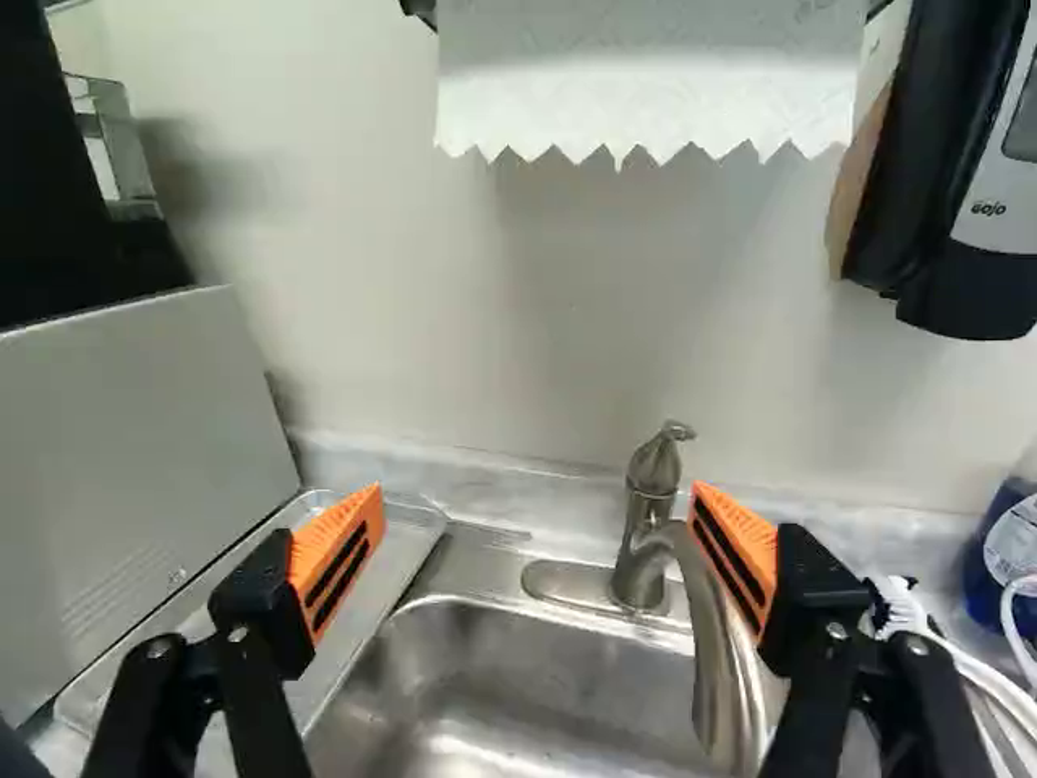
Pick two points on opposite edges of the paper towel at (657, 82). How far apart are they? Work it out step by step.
Actual size ≈ 19.6 cm
Edges: (439, 82), (856, 82)
Size in pixels = 856 - 439 = 417 px
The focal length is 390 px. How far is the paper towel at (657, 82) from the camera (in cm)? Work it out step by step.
Distance from the camera = focal length × actual size / size in pixels = 390 × 19.6 / 417 = 18.3 cm
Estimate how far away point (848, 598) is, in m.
0.106
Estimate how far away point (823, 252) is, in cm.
34.2
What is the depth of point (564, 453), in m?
0.502
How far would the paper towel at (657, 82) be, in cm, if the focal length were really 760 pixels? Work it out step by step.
Distance from the camera = focal length × actual size / size in pixels = 760 × 19.6 / 417 = 35.7 cm
